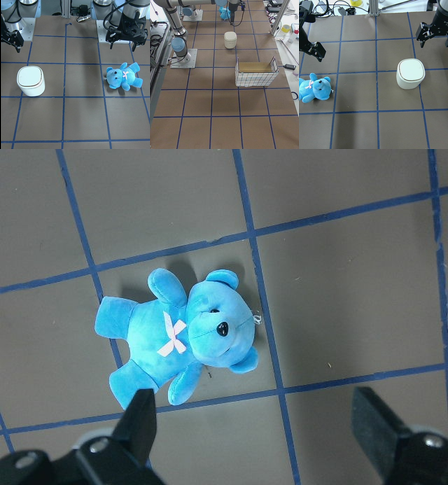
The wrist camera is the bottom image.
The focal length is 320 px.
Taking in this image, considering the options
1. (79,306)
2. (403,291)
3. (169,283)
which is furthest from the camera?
(79,306)

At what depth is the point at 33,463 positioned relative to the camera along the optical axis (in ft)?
0.31

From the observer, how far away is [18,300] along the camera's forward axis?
496 millimetres

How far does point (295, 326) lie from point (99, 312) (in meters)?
0.27

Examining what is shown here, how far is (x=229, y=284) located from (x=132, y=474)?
1.181ft

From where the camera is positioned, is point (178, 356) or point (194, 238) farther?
point (194, 238)

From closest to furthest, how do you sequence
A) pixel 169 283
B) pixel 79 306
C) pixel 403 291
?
1. pixel 169 283
2. pixel 403 291
3. pixel 79 306

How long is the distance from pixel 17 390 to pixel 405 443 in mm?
578

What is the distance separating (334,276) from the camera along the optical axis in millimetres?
443

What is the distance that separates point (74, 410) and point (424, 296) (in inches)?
21.39

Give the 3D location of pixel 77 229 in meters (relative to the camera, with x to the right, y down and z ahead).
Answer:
(-0.217, -0.126, 0.470)

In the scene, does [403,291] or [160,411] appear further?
[160,411]

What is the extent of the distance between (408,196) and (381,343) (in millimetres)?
198

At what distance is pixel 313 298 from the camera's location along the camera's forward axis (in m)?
0.45

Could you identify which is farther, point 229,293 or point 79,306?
point 79,306

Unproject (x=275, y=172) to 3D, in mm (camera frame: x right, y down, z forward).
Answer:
(64, -191, 430)

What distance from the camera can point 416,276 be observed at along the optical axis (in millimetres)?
434

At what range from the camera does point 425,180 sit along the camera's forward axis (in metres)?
0.42

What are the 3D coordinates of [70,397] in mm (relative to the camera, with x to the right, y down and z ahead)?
(-248, 129, 511)

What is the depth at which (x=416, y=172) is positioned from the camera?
41.6 centimetres

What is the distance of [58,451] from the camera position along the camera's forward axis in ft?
1.73

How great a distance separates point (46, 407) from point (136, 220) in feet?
1.09

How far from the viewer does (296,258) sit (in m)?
0.44
